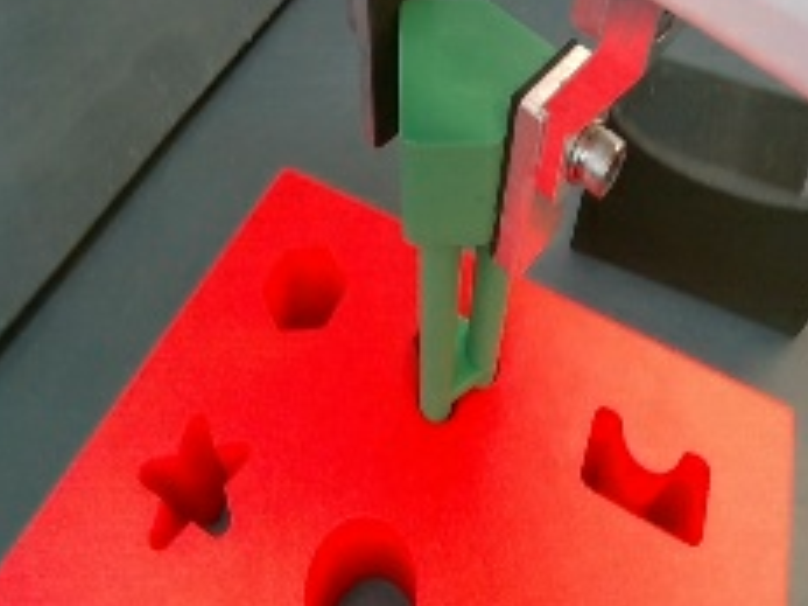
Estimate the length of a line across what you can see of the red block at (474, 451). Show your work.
Real span ≈ 24.9 cm
Edge pixels: (85, 451), (788, 451)
Apparent span = 788 - 85 = 703 px
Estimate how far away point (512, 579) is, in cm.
17.2
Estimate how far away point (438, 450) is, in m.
0.193
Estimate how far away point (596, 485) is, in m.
0.219
